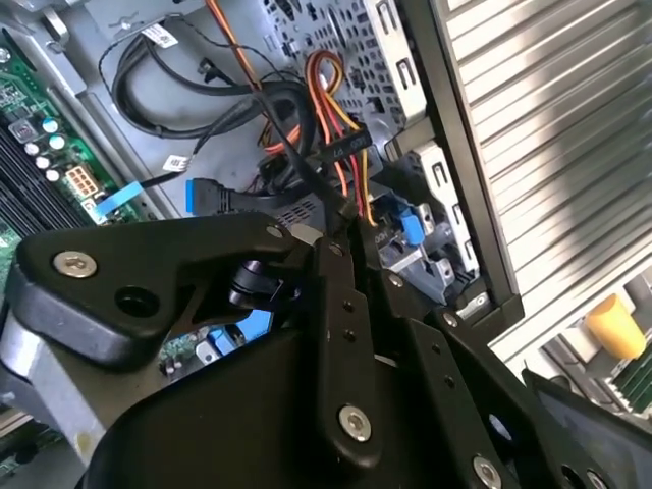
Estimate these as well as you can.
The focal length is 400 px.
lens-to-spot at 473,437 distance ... 7.1 centimetres.
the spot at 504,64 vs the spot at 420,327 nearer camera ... The spot at 420,327.
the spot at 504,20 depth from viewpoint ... 35.6 centimetres.
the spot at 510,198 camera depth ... 42.3 centimetres.
